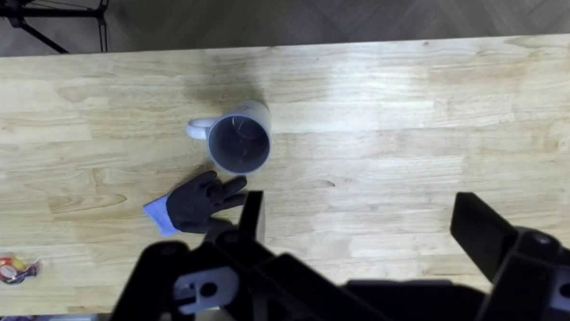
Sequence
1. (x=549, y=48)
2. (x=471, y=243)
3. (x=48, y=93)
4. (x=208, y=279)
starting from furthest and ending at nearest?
1. (x=48, y=93)
2. (x=549, y=48)
3. (x=471, y=243)
4. (x=208, y=279)

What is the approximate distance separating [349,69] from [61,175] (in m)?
0.52

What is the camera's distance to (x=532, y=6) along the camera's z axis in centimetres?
111.8

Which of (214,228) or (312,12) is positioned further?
(312,12)

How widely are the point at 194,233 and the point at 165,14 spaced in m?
0.82

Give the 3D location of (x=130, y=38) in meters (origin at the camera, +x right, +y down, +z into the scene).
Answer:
(-0.517, -0.408, 1.196)

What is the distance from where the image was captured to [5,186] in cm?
63.5

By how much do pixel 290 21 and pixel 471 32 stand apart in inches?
23.69

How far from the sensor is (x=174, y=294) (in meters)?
0.10

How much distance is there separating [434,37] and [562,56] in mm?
692

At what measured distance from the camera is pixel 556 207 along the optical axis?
2.029 ft

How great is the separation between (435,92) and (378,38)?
2.275 feet

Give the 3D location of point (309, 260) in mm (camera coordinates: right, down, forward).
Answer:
(48, 194, 677)

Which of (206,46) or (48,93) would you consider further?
(206,46)

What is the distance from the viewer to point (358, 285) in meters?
0.10

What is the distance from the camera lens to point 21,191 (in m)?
0.64

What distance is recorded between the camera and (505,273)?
3.53 inches

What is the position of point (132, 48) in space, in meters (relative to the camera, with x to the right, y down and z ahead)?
(-0.514, -0.379, 1.205)

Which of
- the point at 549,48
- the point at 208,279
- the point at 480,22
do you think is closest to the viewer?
the point at 208,279

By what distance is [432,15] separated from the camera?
44.81 inches

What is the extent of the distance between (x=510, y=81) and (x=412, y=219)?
0.28m

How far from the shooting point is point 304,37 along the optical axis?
1176 millimetres
